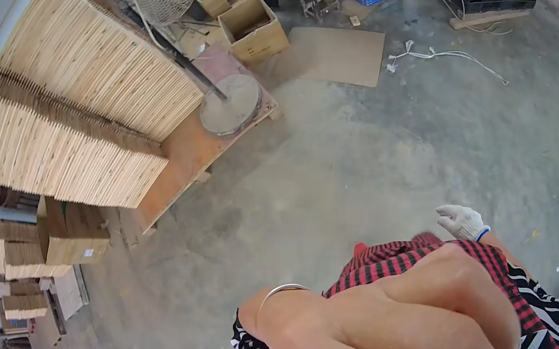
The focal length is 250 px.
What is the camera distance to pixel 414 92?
1293mm

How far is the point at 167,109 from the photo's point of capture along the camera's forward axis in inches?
59.56

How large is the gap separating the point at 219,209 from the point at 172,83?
0.869m

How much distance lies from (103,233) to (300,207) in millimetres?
1972

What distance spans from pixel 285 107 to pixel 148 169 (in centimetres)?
99.1

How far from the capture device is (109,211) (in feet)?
6.250

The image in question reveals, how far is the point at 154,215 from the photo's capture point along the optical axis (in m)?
1.613

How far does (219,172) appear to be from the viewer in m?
1.584

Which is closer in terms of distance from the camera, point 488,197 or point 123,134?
point 488,197

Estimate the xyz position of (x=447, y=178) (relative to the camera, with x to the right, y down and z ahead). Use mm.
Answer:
(905, -2, 1128)

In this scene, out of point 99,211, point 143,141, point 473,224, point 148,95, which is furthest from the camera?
point 99,211

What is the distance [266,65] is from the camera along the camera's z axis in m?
1.728

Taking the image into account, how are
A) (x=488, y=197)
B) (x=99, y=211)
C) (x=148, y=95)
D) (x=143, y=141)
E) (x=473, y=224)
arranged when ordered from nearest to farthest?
(x=473, y=224) → (x=488, y=197) → (x=148, y=95) → (x=143, y=141) → (x=99, y=211)

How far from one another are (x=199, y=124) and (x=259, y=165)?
19.59 inches

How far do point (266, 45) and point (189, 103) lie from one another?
66.0 cm

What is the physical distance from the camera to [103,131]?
1173 mm

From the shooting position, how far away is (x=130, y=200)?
1578 mm

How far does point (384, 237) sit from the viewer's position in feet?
4.028

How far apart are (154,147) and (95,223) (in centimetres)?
126.1

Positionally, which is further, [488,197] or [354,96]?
[354,96]

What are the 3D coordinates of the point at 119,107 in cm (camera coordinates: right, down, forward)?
(-95.1, -42.5, 122.6)

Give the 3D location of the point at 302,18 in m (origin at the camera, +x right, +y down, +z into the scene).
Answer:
(0.154, -1.241, 1.682)

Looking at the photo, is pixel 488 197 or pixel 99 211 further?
pixel 99 211
